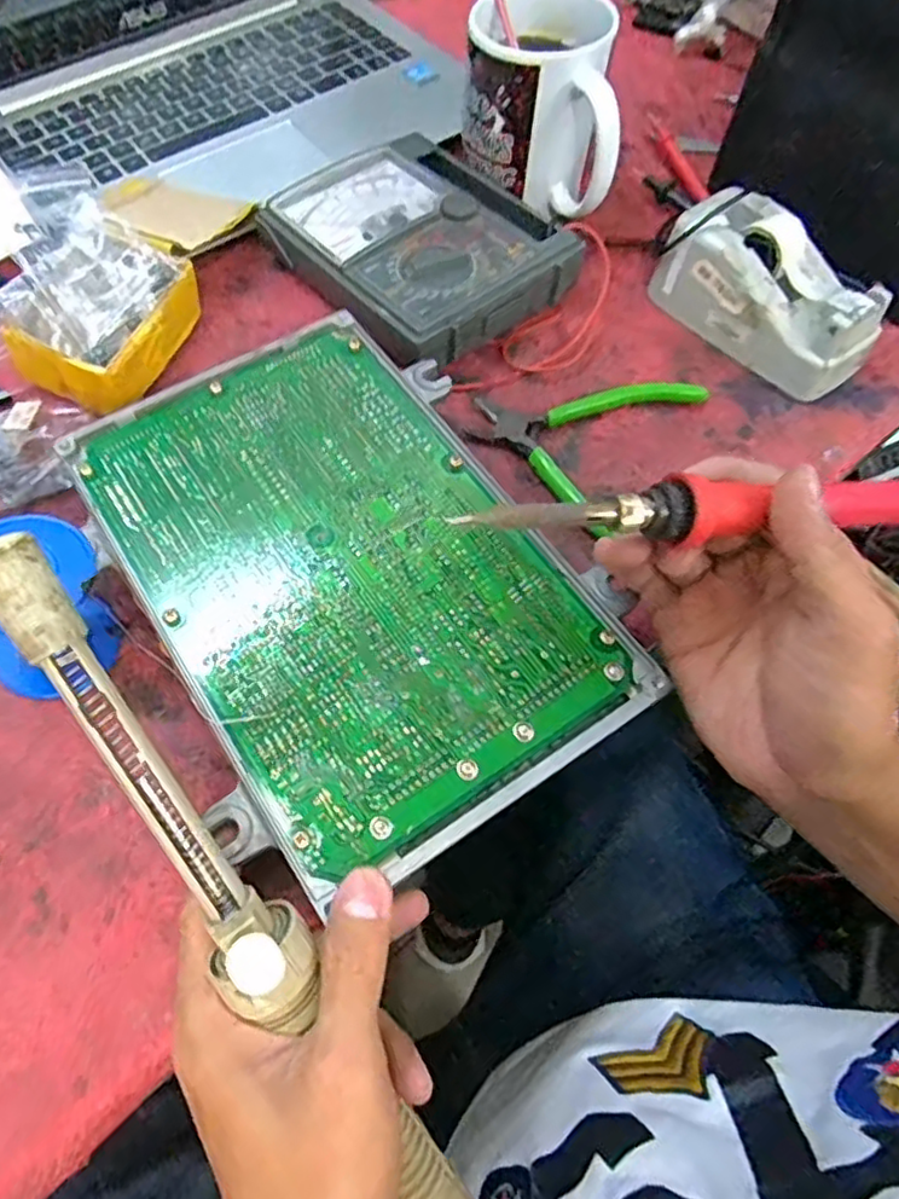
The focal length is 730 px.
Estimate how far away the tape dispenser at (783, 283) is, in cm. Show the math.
Edges: (674, 222), (866, 360)
Physical span ≈ 12.8 cm
Span in pixels = sqrt((866 - 674)^2 + (360 - 222)^2) = 236 px
Distance from the camera = focal length * physical span / span in pixels = 730 * 12.8 / 236 = 39.6 cm
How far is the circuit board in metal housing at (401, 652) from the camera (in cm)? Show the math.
Edges: (236, 360), (498, 815)
Physical span ≈ 22.8 cm
Span in pixels = sqrt((498 - 236)^2 + (815 - 360)^2) = 525 px
Distance from the camera = focal length * physical span / span in pixels = 730 * 22.8 / 525 = 31.7 cm
